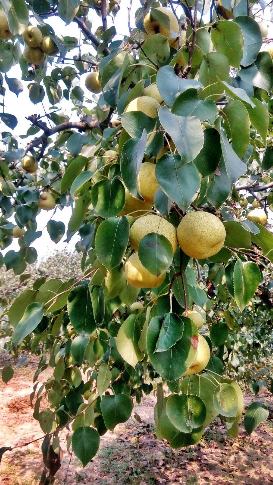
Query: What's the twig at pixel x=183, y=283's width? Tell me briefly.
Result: Around 0.4 centimetres, I'd say.
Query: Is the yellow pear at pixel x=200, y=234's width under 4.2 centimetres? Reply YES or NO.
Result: NO
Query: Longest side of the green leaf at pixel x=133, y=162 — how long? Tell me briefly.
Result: Best guess, 10.5 centimetres.
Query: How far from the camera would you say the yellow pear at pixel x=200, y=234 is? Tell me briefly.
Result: Depth: 79.8 centimetres.
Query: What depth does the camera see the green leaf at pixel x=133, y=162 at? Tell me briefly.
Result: Estimated at 73.3 centimetres.
